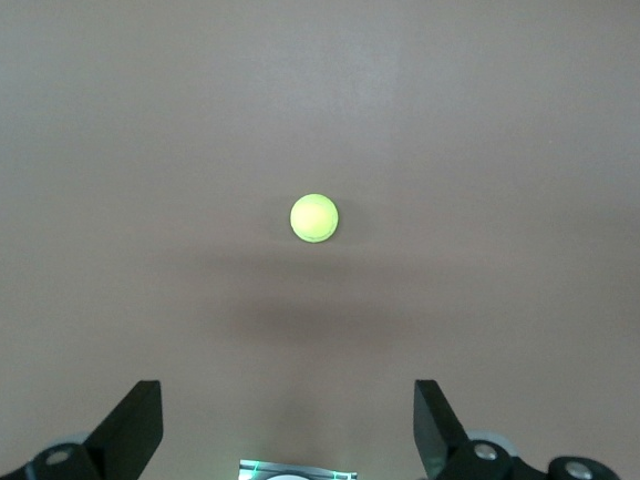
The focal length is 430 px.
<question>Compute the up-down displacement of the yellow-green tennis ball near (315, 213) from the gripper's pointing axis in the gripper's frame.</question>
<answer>4.3 cm up</answer>
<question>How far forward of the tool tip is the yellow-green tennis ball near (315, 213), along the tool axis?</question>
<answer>41.7 cm</answer>
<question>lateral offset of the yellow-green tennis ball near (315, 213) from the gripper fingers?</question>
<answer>0.7 cm to the right</answer>
